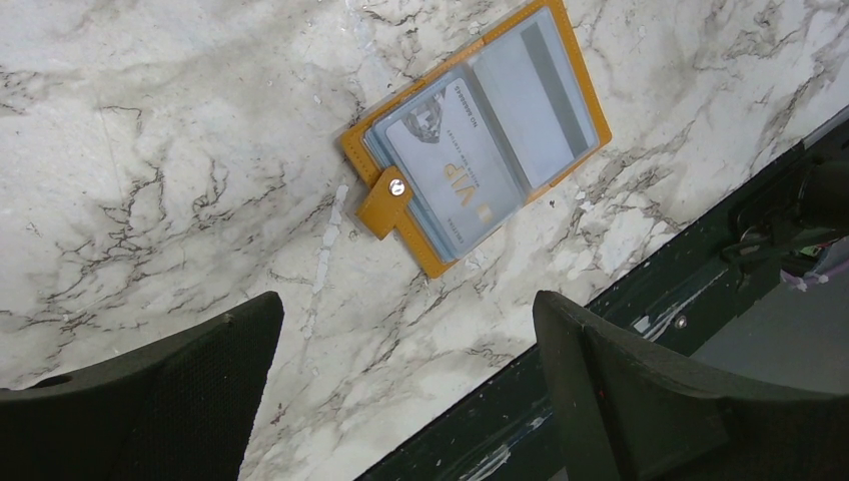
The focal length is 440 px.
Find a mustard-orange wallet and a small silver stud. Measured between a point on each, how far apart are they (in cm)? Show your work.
Mustard-orange wallet: pixel (488, 130), depth ≈ 25.2 cm
Small silver stud: pixel (396, 185), depth ≈ 23.2 cm
Gap across the image ≈ 6.2 cm
Depth gap = 25.2 - 23.2 = 2.0 cm
Distance = √(gap across the image² + depth gap²) = √(6.2² + 2.0²) = 6.5 cm
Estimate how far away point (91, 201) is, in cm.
19.4
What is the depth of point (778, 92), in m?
0.37
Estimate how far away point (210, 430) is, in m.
0.10
